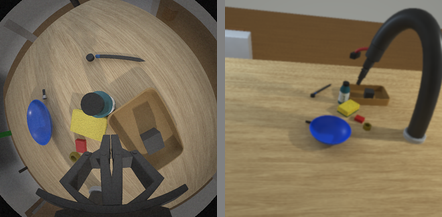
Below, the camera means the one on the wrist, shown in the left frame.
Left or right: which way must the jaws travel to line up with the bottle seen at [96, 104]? left
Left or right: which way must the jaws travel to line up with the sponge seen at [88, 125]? left
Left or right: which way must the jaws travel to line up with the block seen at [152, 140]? right
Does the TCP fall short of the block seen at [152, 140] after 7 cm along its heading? No
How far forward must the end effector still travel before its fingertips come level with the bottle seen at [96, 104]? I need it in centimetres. 1.1
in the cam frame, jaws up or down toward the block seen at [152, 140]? down
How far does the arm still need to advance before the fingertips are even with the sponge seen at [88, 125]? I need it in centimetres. 8.3
